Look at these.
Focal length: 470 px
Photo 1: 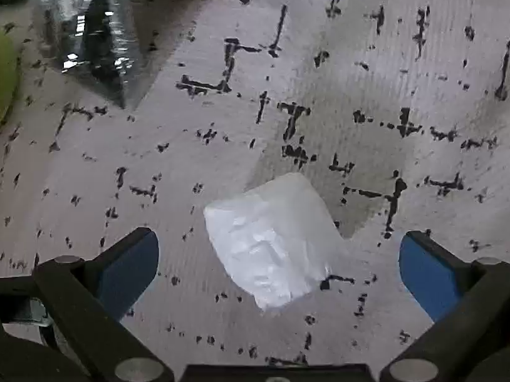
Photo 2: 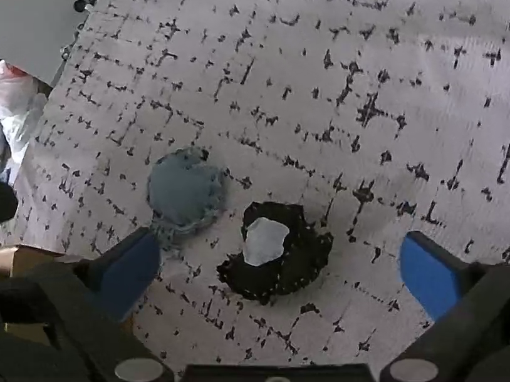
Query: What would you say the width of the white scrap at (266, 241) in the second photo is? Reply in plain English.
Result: Looks like 0.021 m.
